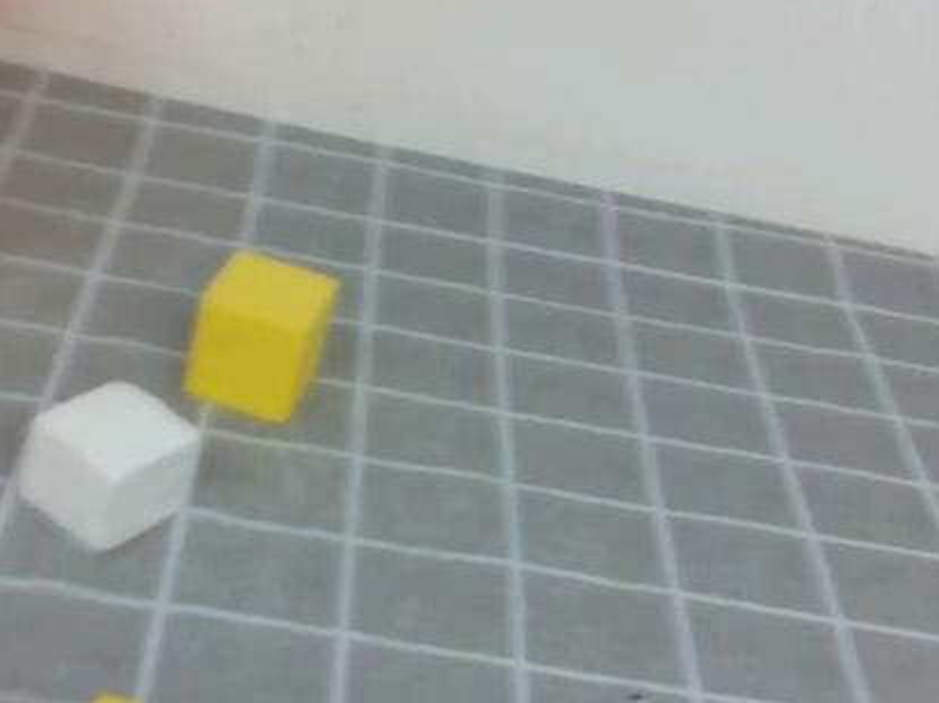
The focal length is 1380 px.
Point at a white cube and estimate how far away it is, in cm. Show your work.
Location: (110, 457)
Edge pixels: (44, 414), (174, 511)
Apparent span = sqrt((174 - 44)**2 + (511 - 414)**2) = 162 px
Actual span ~ 4.5 cm
Depth = focal length * actual span / apparent span = 1380 * 4.5 / 162 = 38.3 cm
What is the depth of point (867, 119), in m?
0.587
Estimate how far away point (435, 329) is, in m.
0.496
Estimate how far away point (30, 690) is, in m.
0.336
